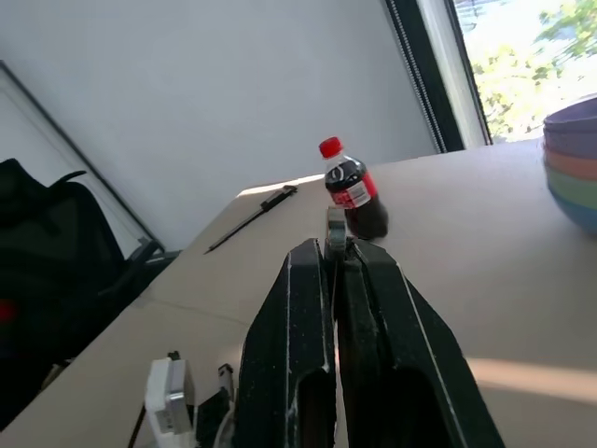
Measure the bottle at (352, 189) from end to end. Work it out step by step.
Real size ≈ 14.2 cm
Opposite edges: (327, 139), (376, 237)
Apparent size = √((376 − 327)² + (237 − 139)²) = 110 px
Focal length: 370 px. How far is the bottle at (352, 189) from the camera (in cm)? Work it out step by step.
Depth = focal length × real size ÷ apparent size = 370 × 14.2 ÷ 110 = 47.8 cm
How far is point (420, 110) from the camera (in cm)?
76.9
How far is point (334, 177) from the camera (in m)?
0.456
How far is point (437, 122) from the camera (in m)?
0.735
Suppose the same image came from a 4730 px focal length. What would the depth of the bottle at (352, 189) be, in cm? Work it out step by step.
Depth = focal length × real size ÷ apparent size = 4730 × 14.2 ÷ 110 = 610.6 cm
